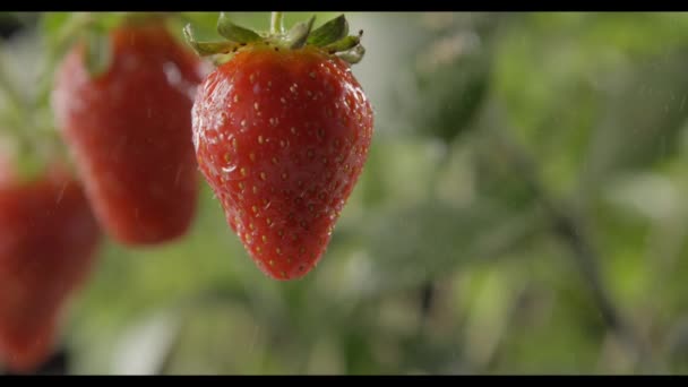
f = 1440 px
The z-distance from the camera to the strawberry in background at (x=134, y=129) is 32.5 centimetres.
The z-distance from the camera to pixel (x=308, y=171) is 25.5 centimetres.
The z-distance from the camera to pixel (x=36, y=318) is 41.7 centimetres.
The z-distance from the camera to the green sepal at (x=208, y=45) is 25.9 centimetres.
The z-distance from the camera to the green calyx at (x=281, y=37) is 25.7 centimetres.
